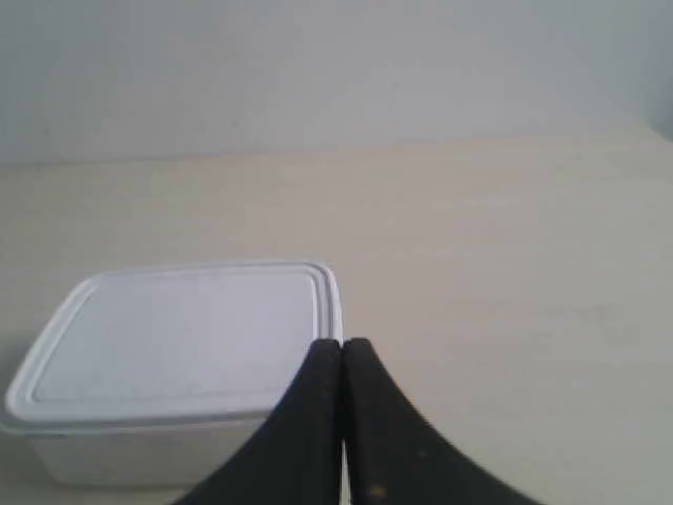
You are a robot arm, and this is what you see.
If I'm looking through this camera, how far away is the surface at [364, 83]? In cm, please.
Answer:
66.0cm
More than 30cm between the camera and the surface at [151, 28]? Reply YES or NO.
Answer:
YES
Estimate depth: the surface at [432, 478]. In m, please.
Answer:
0.065m
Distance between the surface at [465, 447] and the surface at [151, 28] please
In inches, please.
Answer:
22.2in
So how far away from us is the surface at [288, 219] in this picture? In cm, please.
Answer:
55.5cm
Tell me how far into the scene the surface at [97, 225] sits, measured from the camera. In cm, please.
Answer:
56.6cm
